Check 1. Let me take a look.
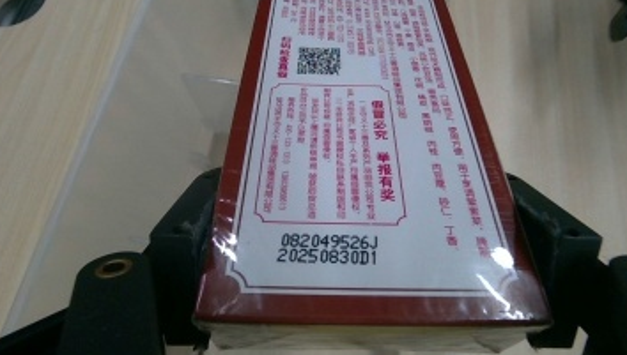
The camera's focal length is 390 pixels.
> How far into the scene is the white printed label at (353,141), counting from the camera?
3.0 inches
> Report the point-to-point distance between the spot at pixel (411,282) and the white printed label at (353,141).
1.1 inches
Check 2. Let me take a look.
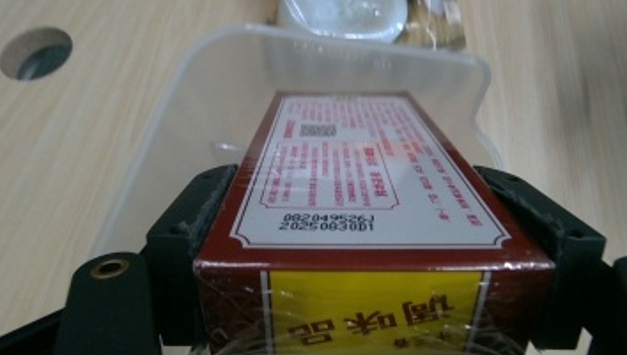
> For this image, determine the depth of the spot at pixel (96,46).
10.9 inches
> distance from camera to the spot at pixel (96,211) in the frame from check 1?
5.7 inches
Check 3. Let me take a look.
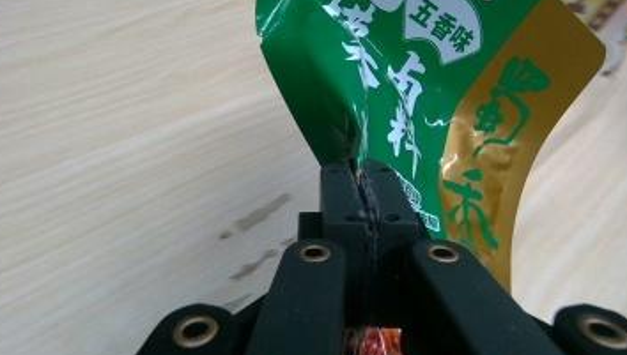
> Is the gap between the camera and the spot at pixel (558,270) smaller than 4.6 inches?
no
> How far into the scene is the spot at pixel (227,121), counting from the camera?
10.6 inches
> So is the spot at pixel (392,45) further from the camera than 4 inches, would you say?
yes
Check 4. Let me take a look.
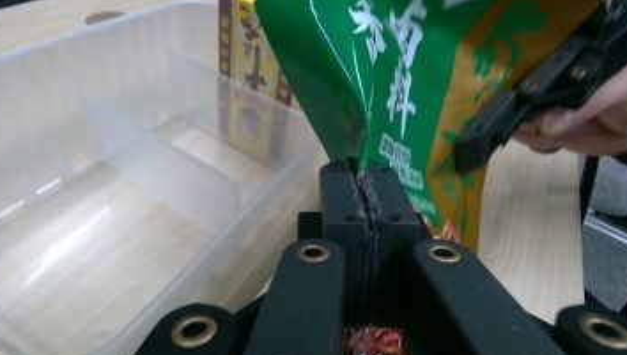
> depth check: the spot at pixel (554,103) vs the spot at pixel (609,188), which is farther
the spot at pixel (609,188)
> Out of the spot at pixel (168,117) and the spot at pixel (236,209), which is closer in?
the spot at pixel (236,209)
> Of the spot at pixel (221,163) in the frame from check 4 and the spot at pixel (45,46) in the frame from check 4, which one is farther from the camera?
the spot at pixel (221,163) in the frame from check 4
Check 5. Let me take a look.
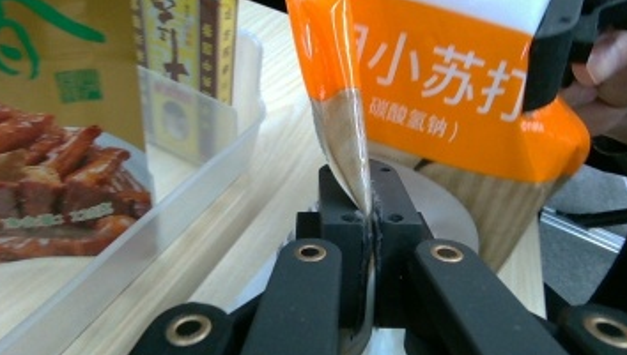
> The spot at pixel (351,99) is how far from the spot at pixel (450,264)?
1.7 inches
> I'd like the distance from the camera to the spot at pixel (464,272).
2.6 inches
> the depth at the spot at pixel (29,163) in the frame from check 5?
6.2 inches
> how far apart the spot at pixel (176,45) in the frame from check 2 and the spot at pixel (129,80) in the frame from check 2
1.6 inches
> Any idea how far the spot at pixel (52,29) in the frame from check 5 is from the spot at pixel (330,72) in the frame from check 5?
4.1 inches
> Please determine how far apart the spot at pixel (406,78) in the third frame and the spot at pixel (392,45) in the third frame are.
0.5 inches
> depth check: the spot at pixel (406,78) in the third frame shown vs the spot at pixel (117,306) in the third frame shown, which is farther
the spot at pixel (117,306) in the third frame shown
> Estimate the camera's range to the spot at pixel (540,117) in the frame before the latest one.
7.5 inches
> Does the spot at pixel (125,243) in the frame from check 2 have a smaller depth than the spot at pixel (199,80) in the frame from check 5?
yes
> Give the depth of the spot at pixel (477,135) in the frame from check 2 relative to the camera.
9.6 inches
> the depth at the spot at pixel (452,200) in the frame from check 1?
2.8 inches
